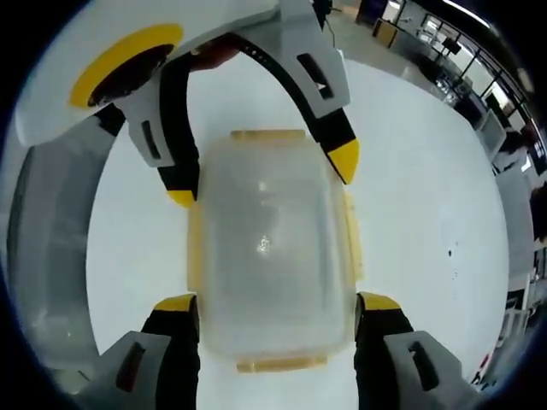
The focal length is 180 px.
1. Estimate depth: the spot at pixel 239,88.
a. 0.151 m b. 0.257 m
b. 0.257 m
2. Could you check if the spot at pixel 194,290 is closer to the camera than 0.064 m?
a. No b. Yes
a. No
